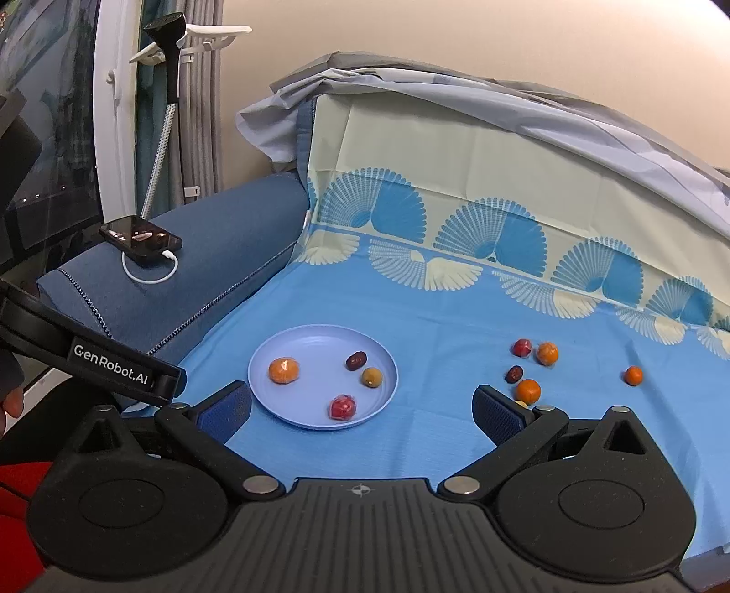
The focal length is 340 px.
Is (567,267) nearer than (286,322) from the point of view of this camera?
No

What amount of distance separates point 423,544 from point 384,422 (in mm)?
370

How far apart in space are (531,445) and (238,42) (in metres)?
1.31

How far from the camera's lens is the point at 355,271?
74.0 centimetres

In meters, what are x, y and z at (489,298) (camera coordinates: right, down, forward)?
(0.259, -0.015, 0.672)

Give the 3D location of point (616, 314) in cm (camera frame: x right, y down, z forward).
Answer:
(59.4, 2.1, 64.1)

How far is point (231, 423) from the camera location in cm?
10.8

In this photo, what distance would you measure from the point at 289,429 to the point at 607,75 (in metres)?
1.10

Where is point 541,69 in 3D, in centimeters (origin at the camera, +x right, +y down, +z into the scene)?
(47.2, -62.9, 65.1)

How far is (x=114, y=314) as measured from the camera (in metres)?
0.33

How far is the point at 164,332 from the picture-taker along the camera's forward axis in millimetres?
409

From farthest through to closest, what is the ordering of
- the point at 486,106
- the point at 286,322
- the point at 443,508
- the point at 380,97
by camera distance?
the point at 380,97
the point at 486,106
the point at 286,322
the point at 443,508

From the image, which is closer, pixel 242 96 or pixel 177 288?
pixel 177 288

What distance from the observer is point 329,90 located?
2.378 ft

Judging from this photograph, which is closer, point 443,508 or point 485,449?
point 443,508

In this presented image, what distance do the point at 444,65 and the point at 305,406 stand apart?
2.915 ft

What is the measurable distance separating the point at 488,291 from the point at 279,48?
96.8cm

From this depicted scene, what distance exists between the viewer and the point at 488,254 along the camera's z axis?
2.484 ft

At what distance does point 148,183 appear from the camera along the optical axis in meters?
0.85

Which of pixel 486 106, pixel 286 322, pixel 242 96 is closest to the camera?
pixel 286 322

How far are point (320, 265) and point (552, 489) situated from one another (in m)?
0.72

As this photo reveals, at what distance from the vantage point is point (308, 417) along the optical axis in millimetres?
391

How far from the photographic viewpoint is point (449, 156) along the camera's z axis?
0.71 metres
